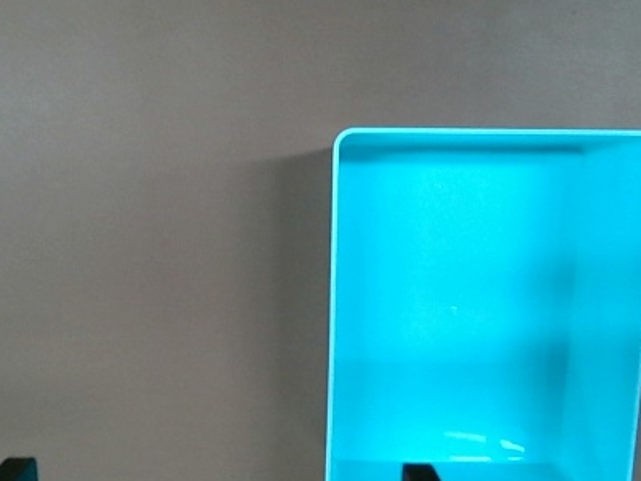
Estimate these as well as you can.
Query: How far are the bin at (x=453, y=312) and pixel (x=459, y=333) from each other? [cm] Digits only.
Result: 2.1
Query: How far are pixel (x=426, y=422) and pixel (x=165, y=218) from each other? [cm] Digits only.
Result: 30.8
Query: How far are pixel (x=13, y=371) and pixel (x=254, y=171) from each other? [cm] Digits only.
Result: 29.8
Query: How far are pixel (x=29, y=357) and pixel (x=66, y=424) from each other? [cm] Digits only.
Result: 7.4
